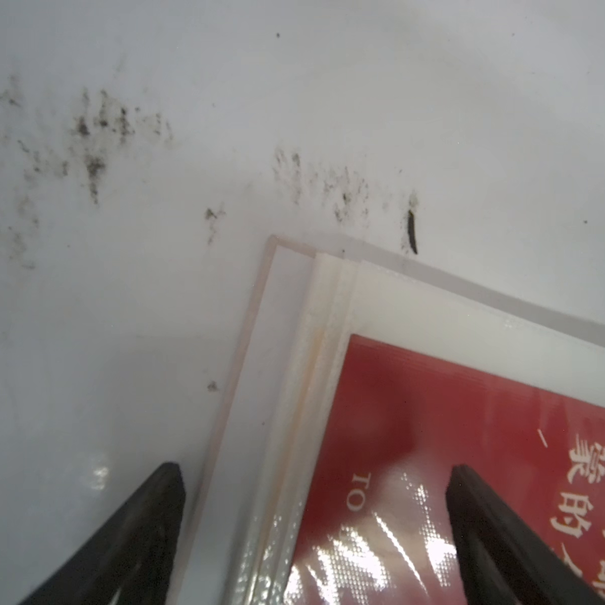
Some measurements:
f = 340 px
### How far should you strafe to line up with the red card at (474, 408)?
Close to 5.0 cm right.

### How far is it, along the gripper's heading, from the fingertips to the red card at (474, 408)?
Roughly 2.4 cm ahead of the tips.

